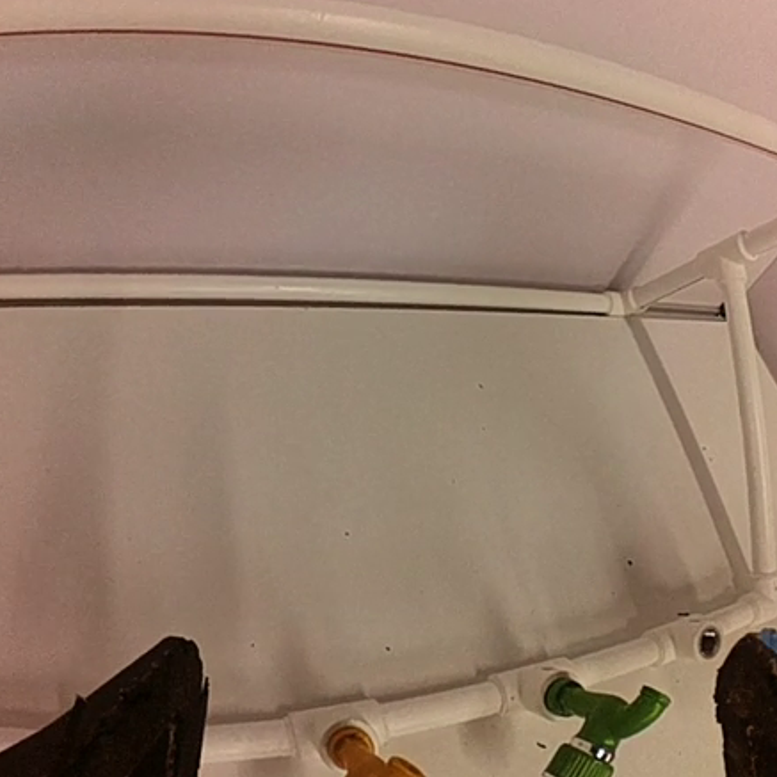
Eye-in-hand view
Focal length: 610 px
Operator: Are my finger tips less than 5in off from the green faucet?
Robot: No
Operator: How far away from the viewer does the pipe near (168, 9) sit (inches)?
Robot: 8.0
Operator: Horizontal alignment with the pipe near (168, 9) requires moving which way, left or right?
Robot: left
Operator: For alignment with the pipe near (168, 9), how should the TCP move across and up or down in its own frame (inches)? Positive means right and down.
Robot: [-4.9, -5.3]
